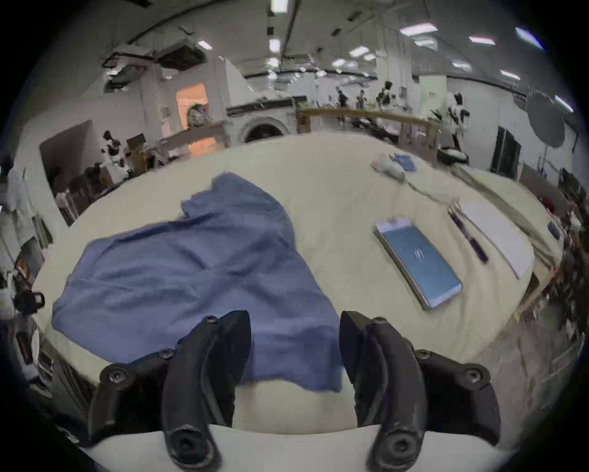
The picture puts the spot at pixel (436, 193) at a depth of 32.3 cm.
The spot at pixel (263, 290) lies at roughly 19.1 cm from the camera.
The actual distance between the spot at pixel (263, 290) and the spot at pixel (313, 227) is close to 13.2 cm.
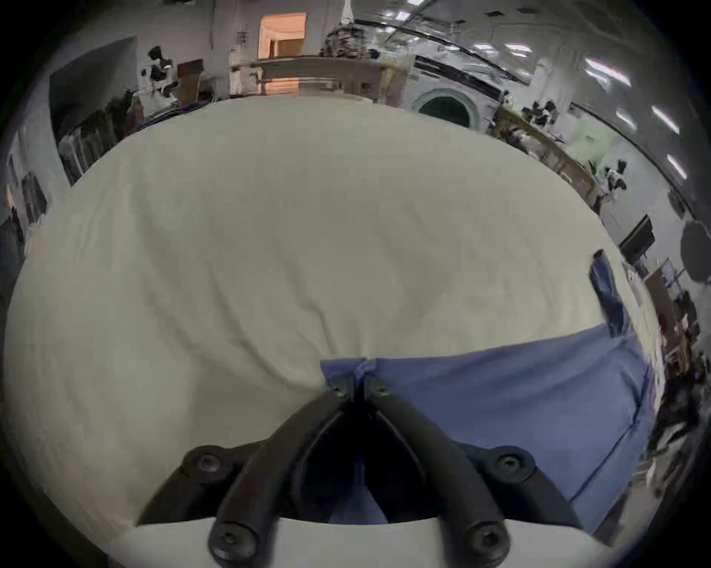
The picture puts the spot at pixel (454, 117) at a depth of 91.4 cm.
